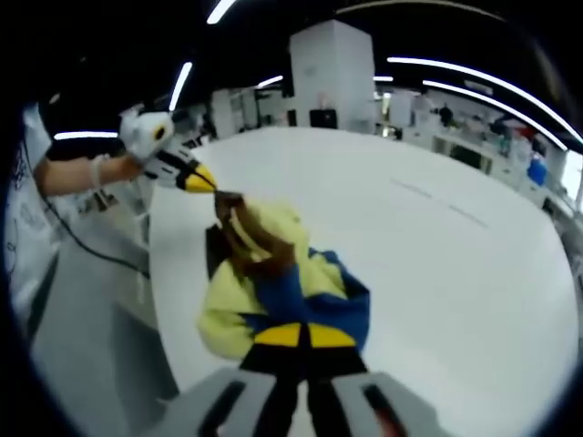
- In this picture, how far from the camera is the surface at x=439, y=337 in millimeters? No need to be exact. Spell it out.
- one hundred forty-five millimetres
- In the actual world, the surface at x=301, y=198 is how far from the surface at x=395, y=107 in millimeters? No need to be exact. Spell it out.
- two thousand three hundred fifty-seven millimetres
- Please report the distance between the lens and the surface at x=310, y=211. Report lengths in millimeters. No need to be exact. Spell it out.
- three hundred fifty-three millimetres
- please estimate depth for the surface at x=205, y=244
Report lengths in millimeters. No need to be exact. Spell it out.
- two hundred ninety-nine millimetres
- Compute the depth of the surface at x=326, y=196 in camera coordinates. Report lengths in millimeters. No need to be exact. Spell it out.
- three hundred ninety-eight millimetres
